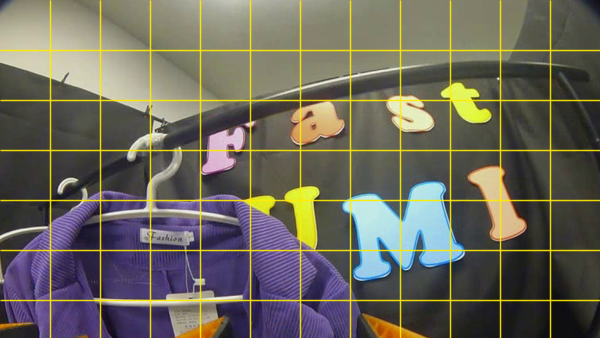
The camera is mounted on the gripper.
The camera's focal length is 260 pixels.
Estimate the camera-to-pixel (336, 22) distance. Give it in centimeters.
214.3
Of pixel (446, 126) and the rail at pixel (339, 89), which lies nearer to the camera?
rail at pixel (339, 89)
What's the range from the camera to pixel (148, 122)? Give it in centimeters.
128.6
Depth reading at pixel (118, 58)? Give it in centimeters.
178.6
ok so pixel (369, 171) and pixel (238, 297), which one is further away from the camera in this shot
pixel (369, 171)
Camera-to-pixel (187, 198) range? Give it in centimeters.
102.5
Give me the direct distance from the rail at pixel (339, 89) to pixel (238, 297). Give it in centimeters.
22.6
